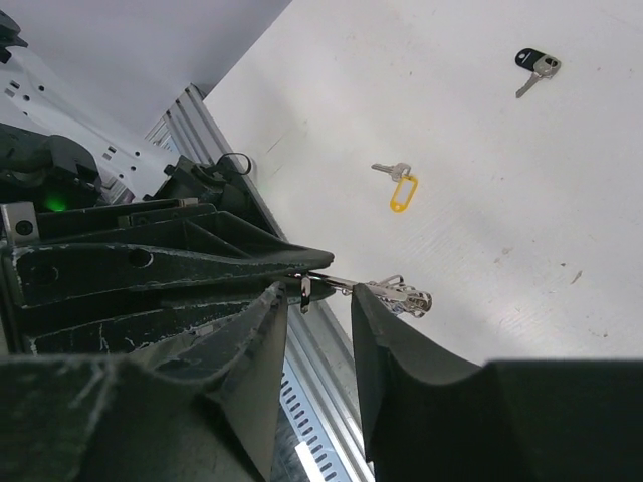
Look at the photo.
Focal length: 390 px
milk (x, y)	Not in frame.
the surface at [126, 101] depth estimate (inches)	28.3
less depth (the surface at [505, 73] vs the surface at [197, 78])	surface at [505, 73]
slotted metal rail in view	1.
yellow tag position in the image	[399, 185]
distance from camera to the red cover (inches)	Not in this picture.
